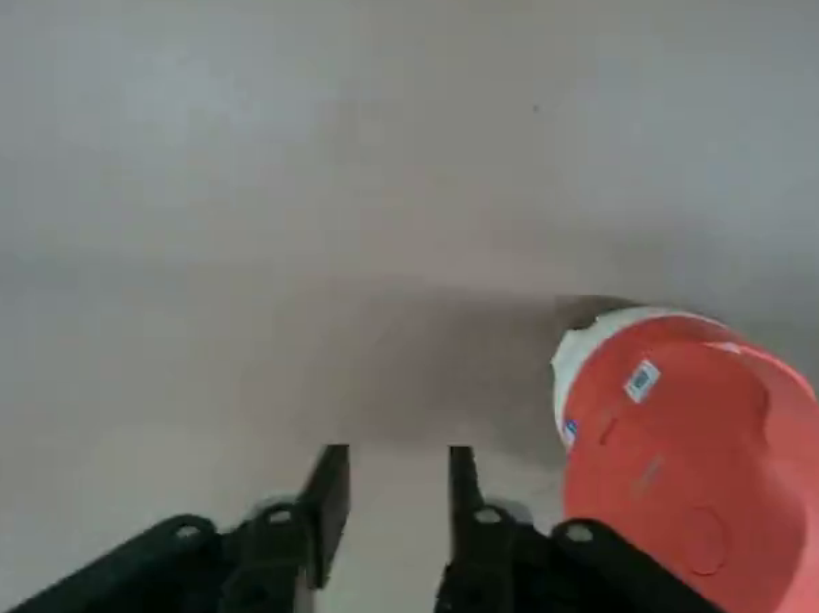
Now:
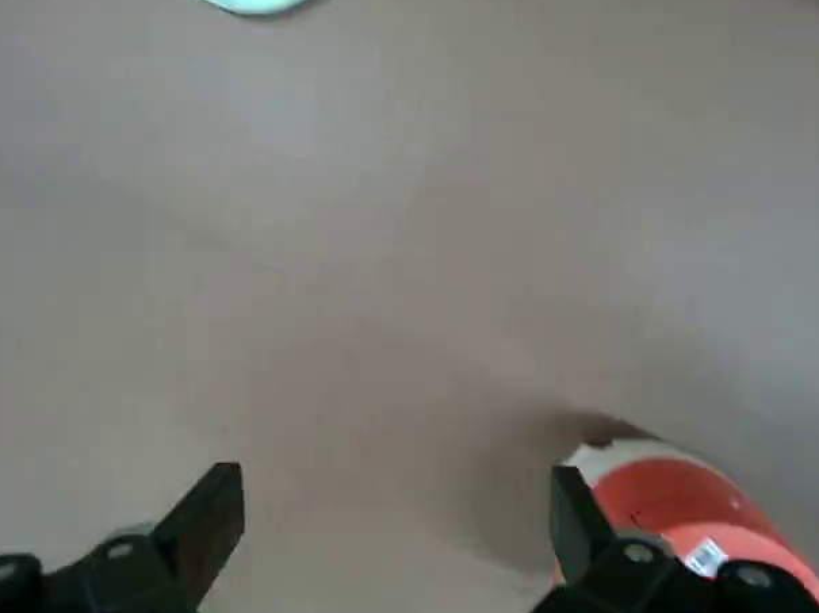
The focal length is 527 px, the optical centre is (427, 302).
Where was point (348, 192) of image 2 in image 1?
[250, 132]
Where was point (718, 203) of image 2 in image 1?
[644, 39]
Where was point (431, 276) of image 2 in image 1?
[363, 199]
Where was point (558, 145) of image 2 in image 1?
[458, 19]
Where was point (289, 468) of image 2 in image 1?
[278, 436]
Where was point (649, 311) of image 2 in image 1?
[599, 176]
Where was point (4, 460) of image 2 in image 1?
out of view
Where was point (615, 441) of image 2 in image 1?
[599, 318]
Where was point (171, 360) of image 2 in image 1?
[123, 360]
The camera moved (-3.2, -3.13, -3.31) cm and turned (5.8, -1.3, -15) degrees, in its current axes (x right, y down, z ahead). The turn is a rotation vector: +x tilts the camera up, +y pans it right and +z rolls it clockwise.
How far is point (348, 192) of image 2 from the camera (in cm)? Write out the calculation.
Same point in image 1: (250, 132)
Lens distortion: small
Without the rotation = (250, 132) rotated by (-5.8, 1.3, 15) degrees = (309, 153)
Parallax in x = 309 - 348 = -39 px
Pixels from centre = 309 - 427 = -118 px
Depth = (focal length * move right - pixels from centre * move ahead) / parallax = (527 * (-3.2) - (-118) * (-3.31)) / (-39) = (-1686.4 - 390.58) / (-39) = -2076.98 / (-39) = 53.3 cm
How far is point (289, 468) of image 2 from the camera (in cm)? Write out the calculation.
Same point in image 1: (278, 436)
Lens distortion: small
Without the rotation = (278, 436) rotated by (-5.8, 1.3, 15) degrees = (250, 450)
Parallax in x = 250 - 289 = -39 px
Pixels from centre = 250 - 427 = -177 px
Depth = (focal length * move right - pixels from centre * move ahead) / parallax = (527 * (-3.2) - (-177) * (-3.31)) / (-39) = (-1686.4 - 585.87) / (-39) = -2272.27 / (-39) = 58.3 cm
